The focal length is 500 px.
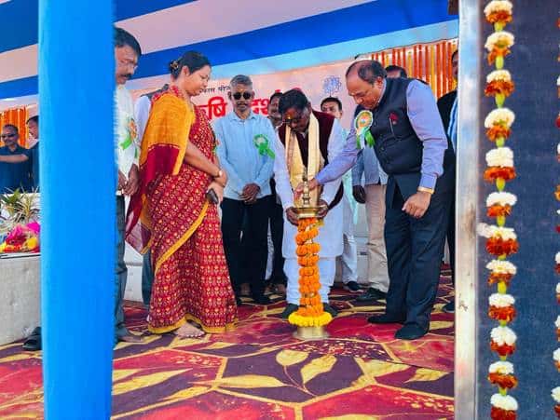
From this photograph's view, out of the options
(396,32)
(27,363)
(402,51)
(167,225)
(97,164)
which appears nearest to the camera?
(97,164)

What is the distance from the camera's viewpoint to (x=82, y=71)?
0.91 metres

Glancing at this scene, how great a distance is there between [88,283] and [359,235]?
357 centimetres

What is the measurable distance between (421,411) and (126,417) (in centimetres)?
90

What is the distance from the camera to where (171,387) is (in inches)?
69.9

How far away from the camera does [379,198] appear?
3.49m

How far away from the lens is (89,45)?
36.2 inches

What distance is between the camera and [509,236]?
106 cm

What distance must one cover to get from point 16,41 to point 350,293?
3626 mm

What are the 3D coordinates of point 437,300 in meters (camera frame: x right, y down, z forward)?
(1.06, 0.61, 3.37)

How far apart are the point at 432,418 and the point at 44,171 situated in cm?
124

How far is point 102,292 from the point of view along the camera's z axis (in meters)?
0.97

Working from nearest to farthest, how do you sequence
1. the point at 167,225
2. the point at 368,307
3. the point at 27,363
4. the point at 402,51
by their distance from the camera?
1. the point at 27,363
2. the point at 167,225
3. the point at 368,307
4. the point at 402,51

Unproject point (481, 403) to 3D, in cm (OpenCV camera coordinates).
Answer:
(45, 44, 112)

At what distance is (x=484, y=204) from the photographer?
1.12 meters

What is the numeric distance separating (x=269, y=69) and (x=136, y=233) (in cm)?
293

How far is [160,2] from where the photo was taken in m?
3.74

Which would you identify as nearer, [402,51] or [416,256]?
[416,256]

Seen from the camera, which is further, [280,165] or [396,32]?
[396,32]

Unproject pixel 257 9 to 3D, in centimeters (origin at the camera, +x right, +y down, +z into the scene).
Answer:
(-18, -159, 396)

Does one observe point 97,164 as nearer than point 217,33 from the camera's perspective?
Yes

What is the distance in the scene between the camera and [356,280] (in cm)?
397

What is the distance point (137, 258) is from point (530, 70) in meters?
2.97
